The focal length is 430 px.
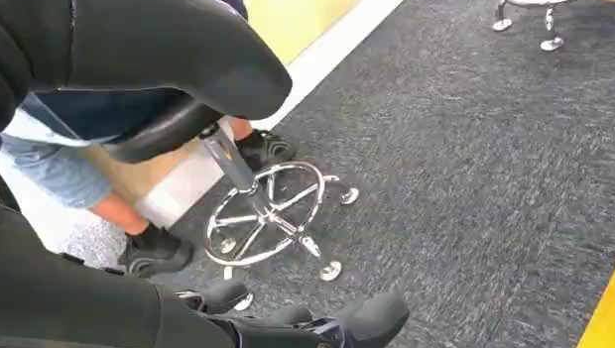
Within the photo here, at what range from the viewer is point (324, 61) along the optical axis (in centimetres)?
163.2

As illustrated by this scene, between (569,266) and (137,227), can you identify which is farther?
(137,227)

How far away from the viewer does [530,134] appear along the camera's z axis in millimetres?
938

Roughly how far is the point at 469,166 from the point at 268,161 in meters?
0.591

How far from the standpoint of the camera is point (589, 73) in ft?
3.251

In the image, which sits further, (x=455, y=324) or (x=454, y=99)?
(x=454, y=99)

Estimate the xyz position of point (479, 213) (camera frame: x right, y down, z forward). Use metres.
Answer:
(0.334, 0.078, 0.844)

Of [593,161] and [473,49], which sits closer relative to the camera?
[593,161]

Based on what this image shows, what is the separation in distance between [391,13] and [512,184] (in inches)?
43.04

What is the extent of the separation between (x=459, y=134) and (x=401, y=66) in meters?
0.431

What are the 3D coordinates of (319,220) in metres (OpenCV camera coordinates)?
(0.029, 0.114, 1.044)

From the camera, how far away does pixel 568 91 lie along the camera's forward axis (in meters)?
0.979

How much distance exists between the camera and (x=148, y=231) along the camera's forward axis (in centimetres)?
116.5

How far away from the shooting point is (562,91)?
38.87 inches

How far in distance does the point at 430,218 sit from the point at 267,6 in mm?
956

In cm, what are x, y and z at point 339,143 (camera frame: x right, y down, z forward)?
(9.1, -8.7, 124.2)

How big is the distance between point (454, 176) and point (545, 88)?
31.6 centimetres

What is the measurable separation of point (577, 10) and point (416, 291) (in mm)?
933

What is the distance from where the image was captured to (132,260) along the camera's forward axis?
3.822 ft

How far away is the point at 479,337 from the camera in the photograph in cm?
66.8

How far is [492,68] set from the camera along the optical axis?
3.837ft
